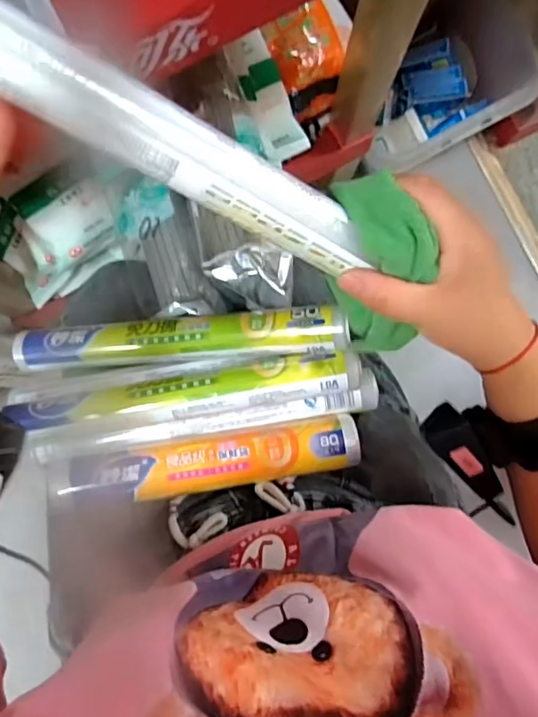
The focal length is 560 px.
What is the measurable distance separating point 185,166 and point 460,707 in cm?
26.2

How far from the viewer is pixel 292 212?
0.985ft

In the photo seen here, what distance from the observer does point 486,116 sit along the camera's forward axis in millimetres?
959

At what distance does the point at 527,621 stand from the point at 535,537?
161 mm

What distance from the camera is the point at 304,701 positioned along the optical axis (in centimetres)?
21.3

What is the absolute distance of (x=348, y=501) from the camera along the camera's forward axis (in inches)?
18.14

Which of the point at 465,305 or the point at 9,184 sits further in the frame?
the point at 9,184

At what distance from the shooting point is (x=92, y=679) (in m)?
0.23

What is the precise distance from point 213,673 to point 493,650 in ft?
0.37

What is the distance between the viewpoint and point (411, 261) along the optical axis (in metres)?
0.31

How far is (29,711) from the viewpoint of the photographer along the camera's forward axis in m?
0.23

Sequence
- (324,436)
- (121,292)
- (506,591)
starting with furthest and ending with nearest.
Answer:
1. (121,292)
2. (324,436)
3. (506,591)

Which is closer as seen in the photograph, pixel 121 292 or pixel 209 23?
pixel 209 23

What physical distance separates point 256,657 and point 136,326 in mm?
310

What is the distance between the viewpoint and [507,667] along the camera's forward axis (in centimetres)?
21.1

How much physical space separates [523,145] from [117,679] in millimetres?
1010

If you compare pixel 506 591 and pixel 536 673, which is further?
pixel 506 591

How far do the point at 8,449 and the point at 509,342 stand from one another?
0.29 metres

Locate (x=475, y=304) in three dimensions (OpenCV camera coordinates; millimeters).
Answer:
(120, -31, 324)

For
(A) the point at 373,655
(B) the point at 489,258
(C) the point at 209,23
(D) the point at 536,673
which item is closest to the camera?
(D) the point at 536,673

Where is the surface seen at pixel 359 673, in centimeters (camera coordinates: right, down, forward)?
(3.8, 13.3, 23.4)

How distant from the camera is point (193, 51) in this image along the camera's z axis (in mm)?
389

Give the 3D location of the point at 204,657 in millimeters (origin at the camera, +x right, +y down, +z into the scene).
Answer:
(-27, 127, 236)
